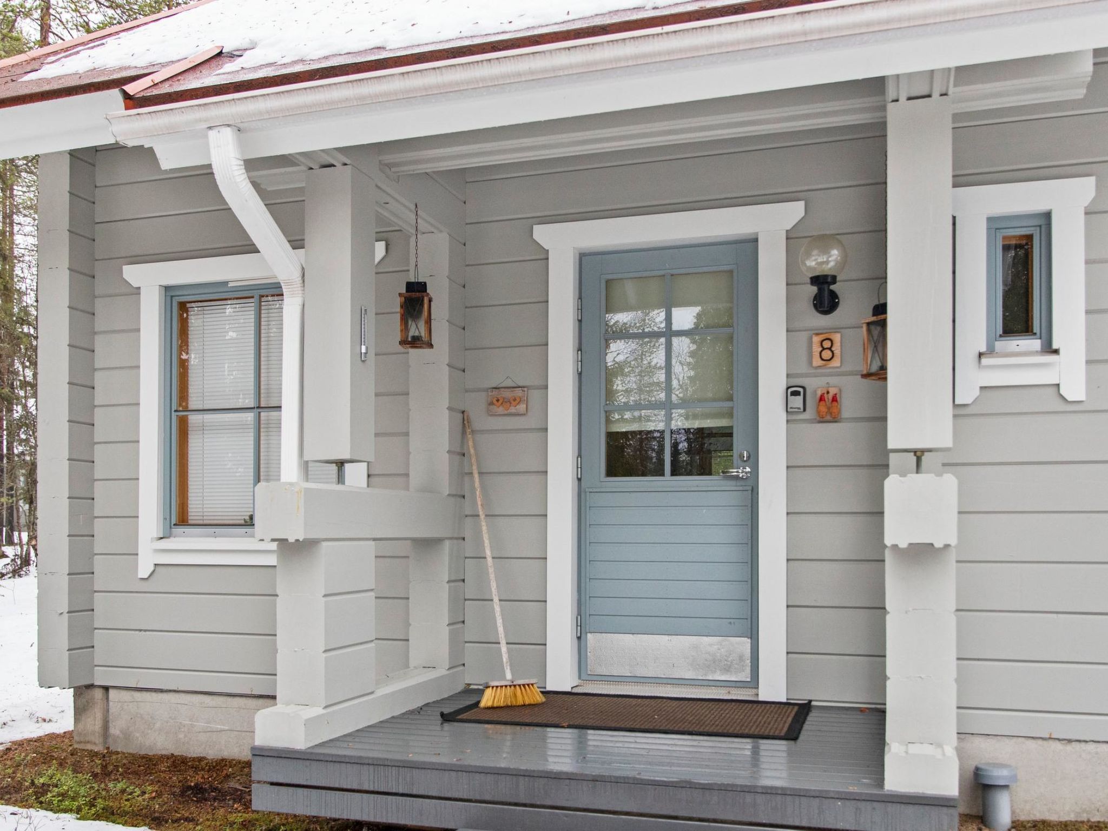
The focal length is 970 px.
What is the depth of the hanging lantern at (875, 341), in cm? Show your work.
Opposite edges: (876, 303), (874, 380)
Real size ≈ 27.1 cm
Apparent size = √((876 − 874)² + (380 − 303)²) = 77 px
Distance = focal length × real size ÷ apparent size = 970 × 27.1 ÷ 77 = 341.4 cm
